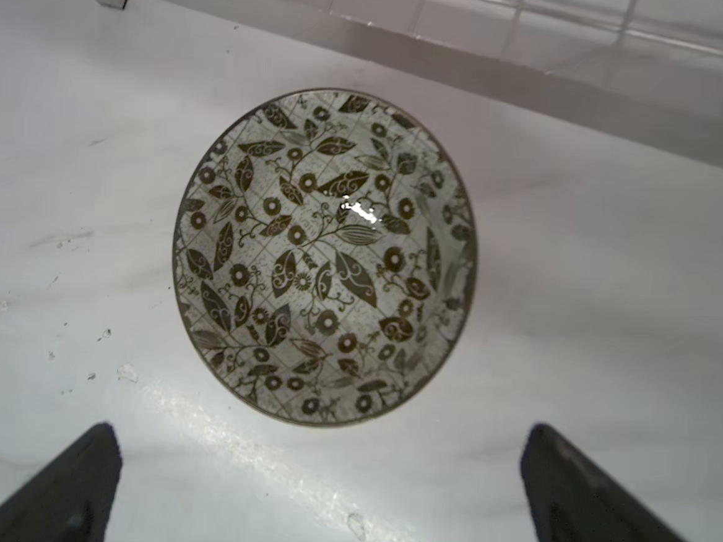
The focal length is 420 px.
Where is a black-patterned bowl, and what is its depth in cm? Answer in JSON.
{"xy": [322, 258], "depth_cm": 20.4}
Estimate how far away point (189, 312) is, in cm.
16.5
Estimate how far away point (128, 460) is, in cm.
22.4
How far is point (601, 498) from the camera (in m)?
0.072
